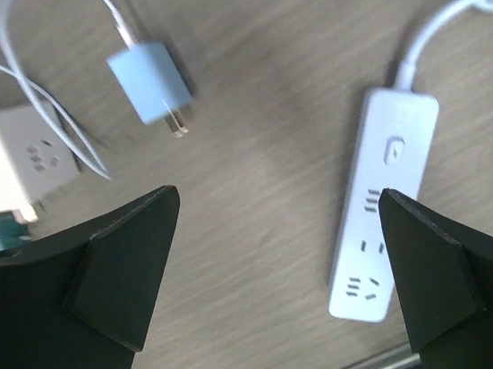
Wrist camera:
If paper is unrolled rightward across the image from beyond both, which of the socket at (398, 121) or the white square adapter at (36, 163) vanishes under it first?
The white square adapter.
Which side of the white square adapter is the inner side, facing the switch, in the image, left or right?
Right.
If you ran np.flipud on the photo, which side would the socket appear on, right or left?
Right.
If the switch were nudged away from the picture's centre line, which way would it travel, left or right?
Right.
